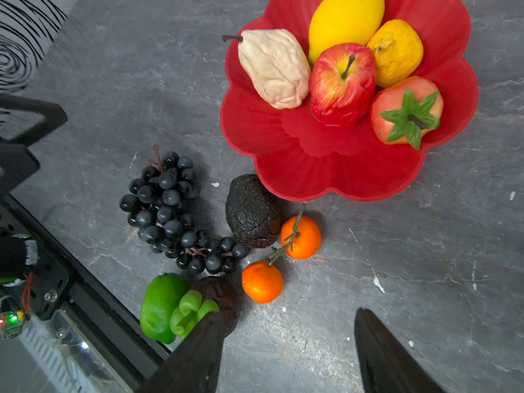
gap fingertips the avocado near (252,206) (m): 0.13
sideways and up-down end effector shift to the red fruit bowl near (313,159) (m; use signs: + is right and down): (+0.03, -0.01)
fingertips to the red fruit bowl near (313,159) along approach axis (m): 0.19
